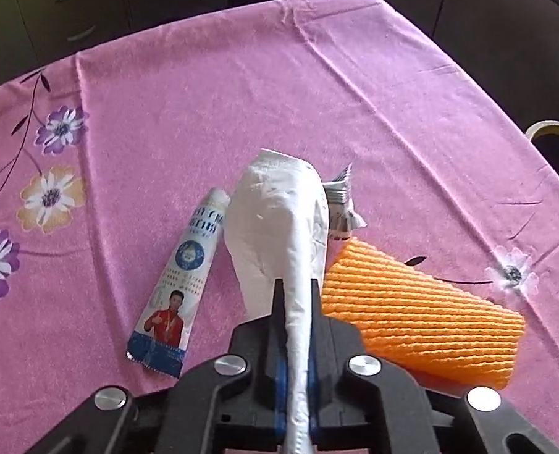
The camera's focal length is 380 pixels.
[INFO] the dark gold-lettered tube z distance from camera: no dark gold-lettered tube in this image
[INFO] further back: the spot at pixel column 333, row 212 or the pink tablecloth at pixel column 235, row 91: the pink tablecloth at pixel column 235, row 91
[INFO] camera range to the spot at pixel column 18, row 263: 257 millimeters
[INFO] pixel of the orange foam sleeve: column 420, row 319
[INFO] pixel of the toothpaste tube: column 180, row 282
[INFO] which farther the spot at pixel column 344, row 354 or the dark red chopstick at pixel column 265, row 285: dark red chopstick not found
